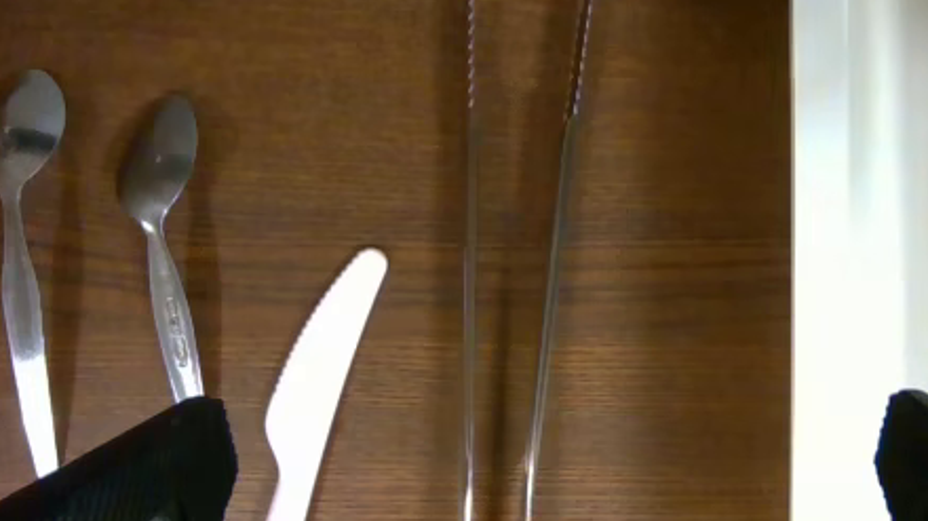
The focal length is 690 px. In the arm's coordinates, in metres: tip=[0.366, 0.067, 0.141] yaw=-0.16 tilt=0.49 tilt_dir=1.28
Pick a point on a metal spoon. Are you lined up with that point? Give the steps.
Metal spoon: pixel (159, 167)
Going straight down, the gripper lands at: (526, 296)
Gap right in the image ≈ -0.127 m
Gap up in the image ≈ 0.043 m
Image right, in the arm's axes = (cos(yaw), sin(yaw)) = (cos(-0.16), sin(-0.16)) = (0.987, -0.159)
Image up, in the arm's axes = (-sin(yaw), cos(yaw)) = (0.159, 0.987)
Move = gap right × image right + gap up × image up = -0.127 × (0.987, -0.159) + 0.043 × (0.159, 0.987) = (-0.119, 0.063) m
Goal = tip + move = (0.366, 0.067) + (-0.119, 0.063) = (0.247, 0.130) m
Distance to move = √((-0.119)² + 0.063²) = 0.135 m
Lined up (within 0.02 m)? 0.135 ≥ 0.02, so no
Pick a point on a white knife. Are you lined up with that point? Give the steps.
White knife: pixel (308, 391)
Going straight down, the gripper lands at: (526, 296)
Gap right in the image ≈ -0.075 m
Gap up in the image ≈ -0.033 m
Image right, in the arm's axes = (cos(yaw), sin(yaw)) = (cos(-0.16), sin(-0.16)) = (0.987, -0.159)
Image up, in the arm's axes = (-sin(yaw), cos(yaw)) = (0.159, 0.987)
Move = gap right × image right + gap up × image up = -0.075 × (0.987, -0.159) + (-0.033) × (0.159, 0.987) = (-0.079, -0.021) m
Goal = tip + move = (0.366, 0.067) + (-0.079, -0.021) = (0.287, 0.046) m
Distance to move = √((-0.079)² + (-0.021)²) = 0.082 m
Lined up (within 0.02 m)? 0.082 ≥ 0.02, so no
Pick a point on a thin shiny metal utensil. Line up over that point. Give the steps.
Thin shiny metal utensil: pixel (585, 20)
Going straight down, the gripper lands at: (526, 296)
Gap right in the image ≈ 0.019 m
Gap up in the image ≈ 0.100 m
Image right, in the arm's axes = (cos(yaw), sin(yaw)) = (cos(-0.16), sin(-0.16)) = (0.987, -0.159)
Image up, in the arm's axes = (-sin(yaw), cos(yaw)) = (0.159, 0.987)
Move = gap right × image right + gap up × image up = 0.019 × (0.987, -0.159) + 0.100 × (0.159, 0.987) = (0.035, 0.096) m
Goal = tip + move = (0.366, 0.067) + (0.035, 0.096) = (0.401, 0.163) m
Distance to move = √(0.035² + 0.096²) = 0.102 m
Lined up already (within 0.02 m)? 0.102 ≥ 0.02, so no
